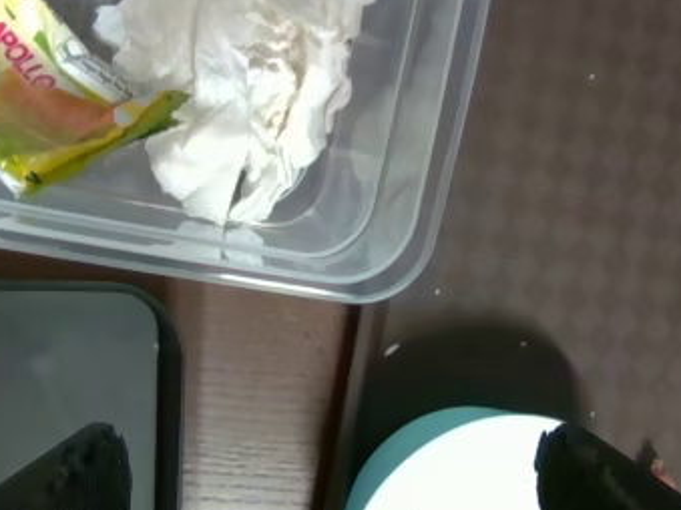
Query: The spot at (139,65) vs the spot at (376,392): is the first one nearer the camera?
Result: yes
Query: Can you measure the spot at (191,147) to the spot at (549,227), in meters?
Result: 0.157 metres
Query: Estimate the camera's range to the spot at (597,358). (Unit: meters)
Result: 0.290 metres
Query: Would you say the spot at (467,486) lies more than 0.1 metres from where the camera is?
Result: yes
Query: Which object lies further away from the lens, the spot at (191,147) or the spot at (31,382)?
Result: the spot at (31,382)
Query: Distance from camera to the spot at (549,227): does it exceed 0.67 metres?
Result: no
